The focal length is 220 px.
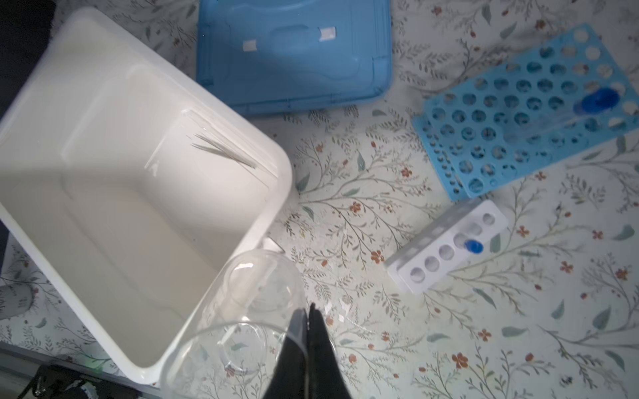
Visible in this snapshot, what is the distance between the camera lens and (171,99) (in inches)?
15.50

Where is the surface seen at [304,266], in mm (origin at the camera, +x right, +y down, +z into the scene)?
(-6, 106, 352)

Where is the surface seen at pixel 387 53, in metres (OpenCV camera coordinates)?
(0.124, -0.207, 0.350)

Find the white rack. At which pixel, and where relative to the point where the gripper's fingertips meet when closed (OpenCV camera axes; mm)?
(446,248), offset (174, 13, 184)

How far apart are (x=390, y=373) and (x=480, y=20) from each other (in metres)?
0.507

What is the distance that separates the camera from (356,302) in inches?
13.09

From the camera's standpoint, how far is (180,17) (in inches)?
17.42

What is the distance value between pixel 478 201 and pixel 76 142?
21.63 inches

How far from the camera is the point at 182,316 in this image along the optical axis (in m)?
0.267

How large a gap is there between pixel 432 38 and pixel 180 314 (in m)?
0.511

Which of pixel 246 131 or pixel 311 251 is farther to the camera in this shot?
pixel 311 251

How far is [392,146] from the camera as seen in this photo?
346 millimetres

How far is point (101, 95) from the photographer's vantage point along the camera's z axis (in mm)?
313

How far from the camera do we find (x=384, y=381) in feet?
1.034

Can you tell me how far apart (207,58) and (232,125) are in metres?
0.297

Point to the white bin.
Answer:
(273, 213)

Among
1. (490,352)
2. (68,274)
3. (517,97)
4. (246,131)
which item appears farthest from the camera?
(490,352)

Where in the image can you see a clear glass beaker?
[252, 293]

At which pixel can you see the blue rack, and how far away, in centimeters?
(518,114), 27.0 centimeters

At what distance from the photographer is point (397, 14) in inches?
14.38

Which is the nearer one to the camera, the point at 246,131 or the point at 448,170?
the point at 246,131
